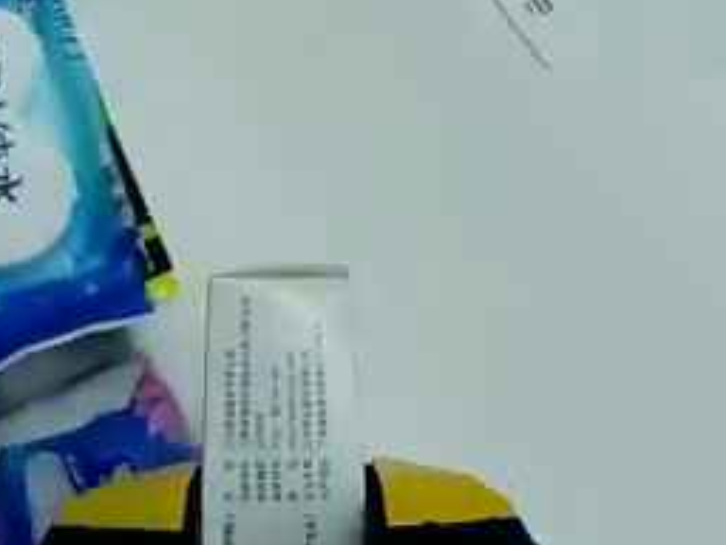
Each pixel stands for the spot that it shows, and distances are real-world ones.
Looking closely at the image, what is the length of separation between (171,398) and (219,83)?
5.80 inches

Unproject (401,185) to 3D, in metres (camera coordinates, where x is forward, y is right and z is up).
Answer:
(0.273, 0.018, 0.040)

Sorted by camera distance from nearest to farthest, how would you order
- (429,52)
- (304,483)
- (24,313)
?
(304,483)
(24,313)
(429,52)

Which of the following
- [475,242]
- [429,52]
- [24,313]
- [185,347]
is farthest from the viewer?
[429,52]

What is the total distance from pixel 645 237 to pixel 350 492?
0.928 feet

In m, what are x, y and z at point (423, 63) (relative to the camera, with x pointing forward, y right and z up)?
(0.298, 0.034, 0.108)

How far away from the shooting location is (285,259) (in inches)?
9.64

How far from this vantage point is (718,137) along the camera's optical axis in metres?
0.38

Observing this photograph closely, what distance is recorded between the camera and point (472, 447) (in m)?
0.25

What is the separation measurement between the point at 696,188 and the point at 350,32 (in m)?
0.25

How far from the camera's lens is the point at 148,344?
0.715ft

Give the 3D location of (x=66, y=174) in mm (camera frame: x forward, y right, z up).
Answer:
(184, -101, 32)

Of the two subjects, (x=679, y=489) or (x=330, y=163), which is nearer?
(x=330, y=163)

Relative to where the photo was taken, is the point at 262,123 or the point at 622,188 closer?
the point at 262,123

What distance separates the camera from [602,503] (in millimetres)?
267

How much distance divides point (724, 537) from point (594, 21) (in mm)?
344

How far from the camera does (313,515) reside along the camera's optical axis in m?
0.09

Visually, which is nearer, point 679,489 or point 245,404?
point 245,404

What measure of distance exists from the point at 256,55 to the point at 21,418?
0.19 metres

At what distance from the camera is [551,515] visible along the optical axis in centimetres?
25.7

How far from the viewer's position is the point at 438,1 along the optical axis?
315mm

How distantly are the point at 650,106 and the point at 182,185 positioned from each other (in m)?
0.30

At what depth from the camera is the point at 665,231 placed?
0.33 m
